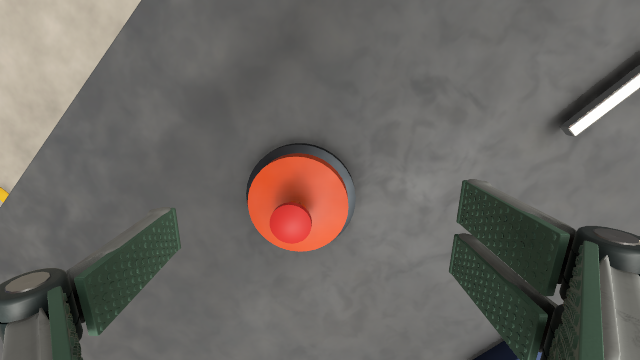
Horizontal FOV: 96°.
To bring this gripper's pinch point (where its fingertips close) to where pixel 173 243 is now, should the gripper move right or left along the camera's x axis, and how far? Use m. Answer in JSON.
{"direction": "left", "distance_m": 0.083}

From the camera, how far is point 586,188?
0.957ft

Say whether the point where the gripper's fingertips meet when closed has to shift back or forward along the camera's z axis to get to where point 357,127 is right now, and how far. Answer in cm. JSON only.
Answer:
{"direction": "forward", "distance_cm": 11.7}

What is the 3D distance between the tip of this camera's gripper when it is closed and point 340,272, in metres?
0.185

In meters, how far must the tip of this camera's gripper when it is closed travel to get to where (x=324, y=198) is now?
0.102

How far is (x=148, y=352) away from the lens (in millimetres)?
396

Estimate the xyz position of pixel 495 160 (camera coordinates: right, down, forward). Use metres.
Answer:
(0.175, -0.019, 0.290)

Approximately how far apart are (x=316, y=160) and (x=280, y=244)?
95 mm

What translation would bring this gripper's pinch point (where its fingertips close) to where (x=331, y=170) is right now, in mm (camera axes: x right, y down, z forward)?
(12, -37, 101)

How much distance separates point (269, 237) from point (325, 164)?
0.095m

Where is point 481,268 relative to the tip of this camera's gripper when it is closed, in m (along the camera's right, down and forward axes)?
(0.084, 0.017, -0.025)

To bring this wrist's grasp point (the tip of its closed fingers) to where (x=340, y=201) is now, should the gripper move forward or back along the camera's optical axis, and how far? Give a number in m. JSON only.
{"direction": "forward", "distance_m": 0.106}

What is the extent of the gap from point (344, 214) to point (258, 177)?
91mm

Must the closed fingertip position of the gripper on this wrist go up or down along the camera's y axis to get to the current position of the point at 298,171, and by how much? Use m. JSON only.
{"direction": "up", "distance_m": 0.036}

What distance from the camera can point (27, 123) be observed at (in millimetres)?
1230

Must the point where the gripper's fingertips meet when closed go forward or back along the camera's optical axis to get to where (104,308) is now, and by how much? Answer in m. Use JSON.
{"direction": "back", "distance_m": 0.060}

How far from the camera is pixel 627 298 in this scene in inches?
3.09

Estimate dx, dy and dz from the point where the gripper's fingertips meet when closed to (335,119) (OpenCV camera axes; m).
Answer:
(0.017, -0.089, 0.117)

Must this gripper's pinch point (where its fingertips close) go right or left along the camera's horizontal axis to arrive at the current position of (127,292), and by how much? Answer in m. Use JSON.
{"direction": "left", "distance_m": 0.083}

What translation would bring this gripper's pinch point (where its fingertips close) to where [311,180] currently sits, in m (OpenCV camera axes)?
(-0.007, -0.028, 0.098)
